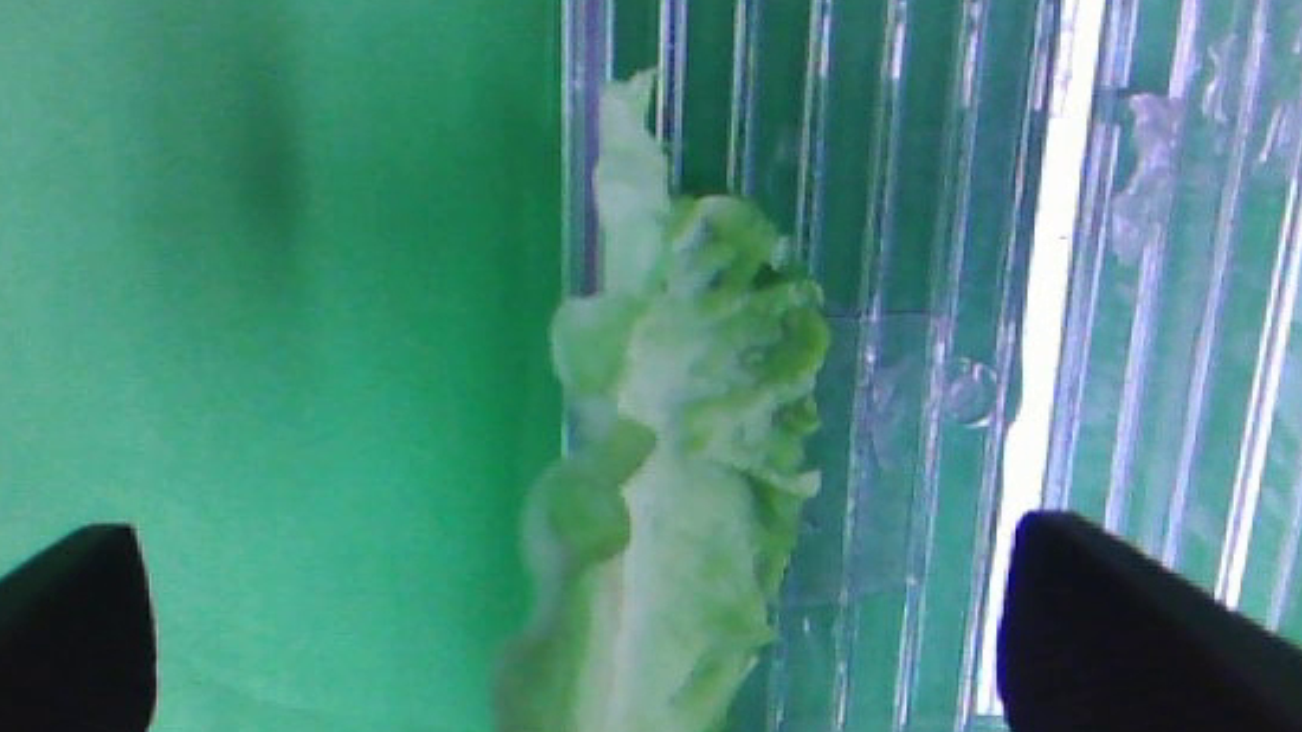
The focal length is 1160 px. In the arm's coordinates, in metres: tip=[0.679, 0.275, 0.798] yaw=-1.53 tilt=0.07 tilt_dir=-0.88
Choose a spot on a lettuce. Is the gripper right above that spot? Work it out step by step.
Lettuce: at (661, 529)
Spot straight below the gripper: (546, 360)
Gap right in the image ≈ 0.019 m
Gap up in the image ≈ -0.029 m
Image right, in the arm's axes = (cos(yaw), sin(yaw)) = (cos(-1.53), sin(-1.53)) = (0.041, -0.999)
Image up, in the arm's axes = (-sin(yaw), cos(yaw)) = (0.999, 0.041)
Move = gap right × image right + gap up × image up = 0.019 × (0.041, -0.999) + (-0.029) × (0.999, 0.041) = (-0.028, -0.020) m
New position = tip + move = (0.679, 0.275) + (-0.028, -0.020) = (0.651, 0.255) m
Length of the move = √((-0.028)² + (-0.020)²) = 0.034 m
Lined up (within 0.02 m)? 0.034 ≥ 0.02, so no
